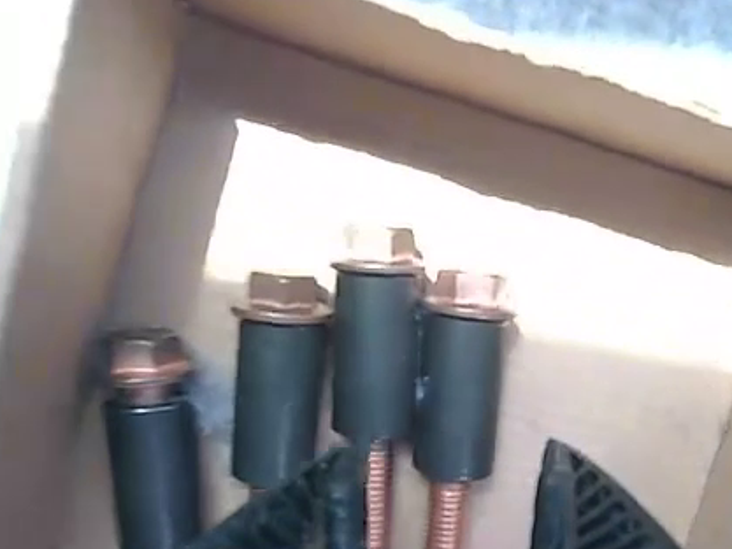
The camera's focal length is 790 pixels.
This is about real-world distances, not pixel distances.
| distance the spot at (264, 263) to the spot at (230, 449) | 41 millimetres |
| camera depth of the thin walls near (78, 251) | 149 millimetres |
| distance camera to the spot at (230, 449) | 168 millimetres |
